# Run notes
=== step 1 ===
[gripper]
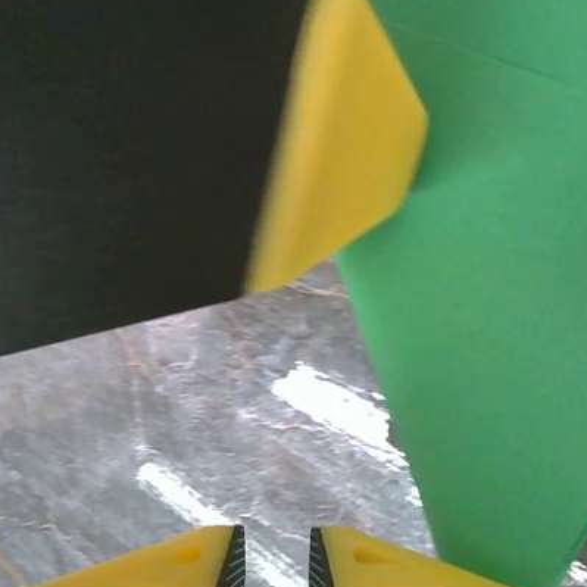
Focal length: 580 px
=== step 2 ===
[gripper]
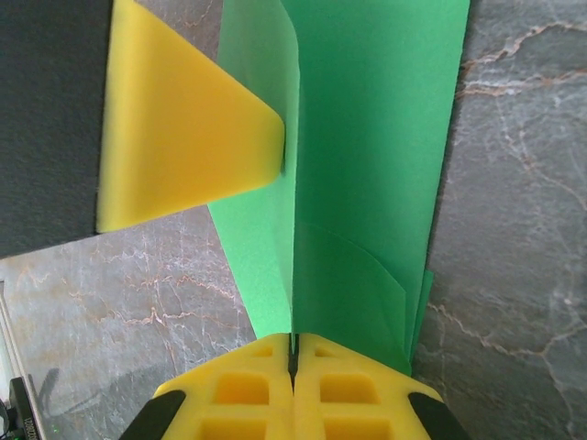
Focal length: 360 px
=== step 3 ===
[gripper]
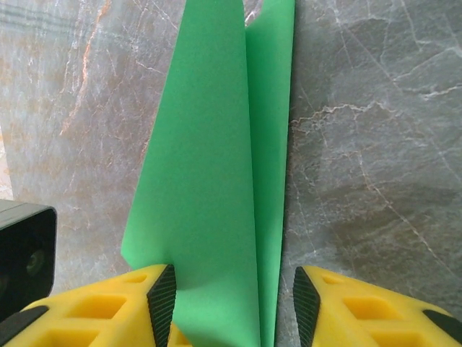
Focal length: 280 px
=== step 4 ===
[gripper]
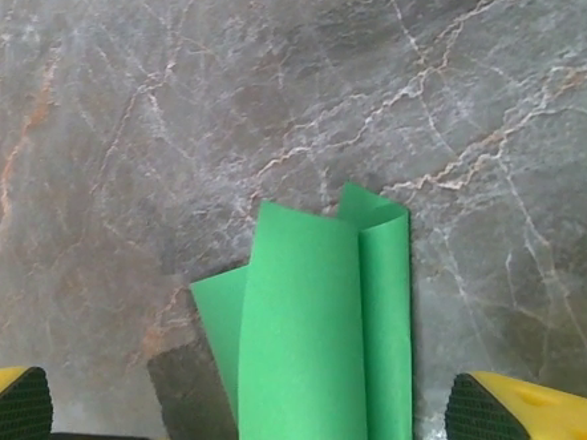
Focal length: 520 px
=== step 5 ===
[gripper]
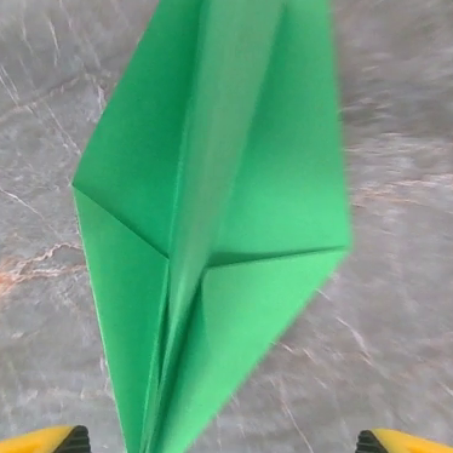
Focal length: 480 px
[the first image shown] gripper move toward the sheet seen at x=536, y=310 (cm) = 3.9 right; 3.7 up; 1.1 forward
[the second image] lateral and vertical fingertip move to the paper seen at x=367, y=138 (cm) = 1.7 right; 5.1 up
